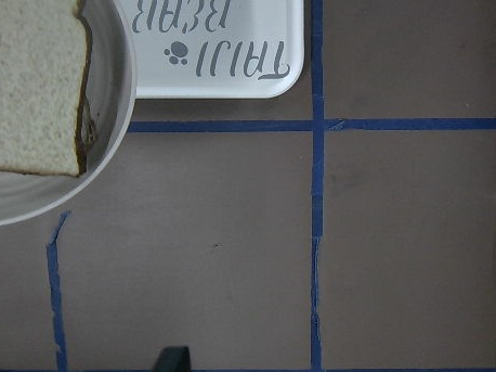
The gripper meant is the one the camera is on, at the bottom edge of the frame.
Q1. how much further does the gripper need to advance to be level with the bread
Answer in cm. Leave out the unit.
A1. 11.0

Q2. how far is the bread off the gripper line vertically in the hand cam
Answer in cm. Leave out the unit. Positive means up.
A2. +11.6

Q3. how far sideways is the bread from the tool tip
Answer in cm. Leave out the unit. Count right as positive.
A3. -15.5

